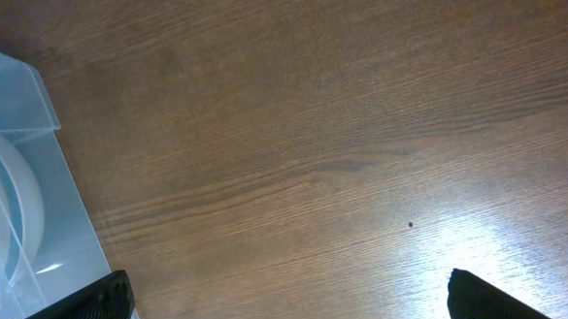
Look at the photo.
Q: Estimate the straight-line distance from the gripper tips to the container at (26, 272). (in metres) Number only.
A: 0.243
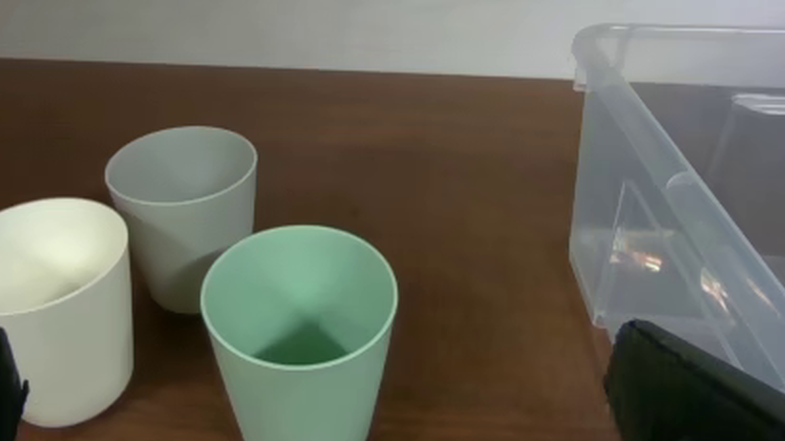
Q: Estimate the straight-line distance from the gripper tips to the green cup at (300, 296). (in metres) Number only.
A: 0.196
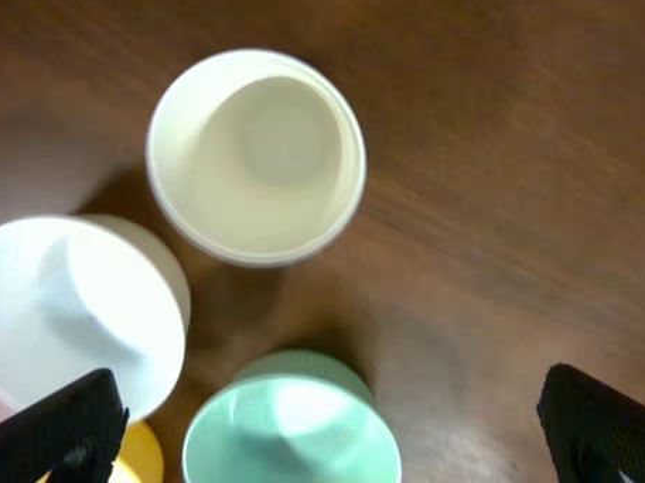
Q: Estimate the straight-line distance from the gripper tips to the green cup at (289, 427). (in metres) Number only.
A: 0.224
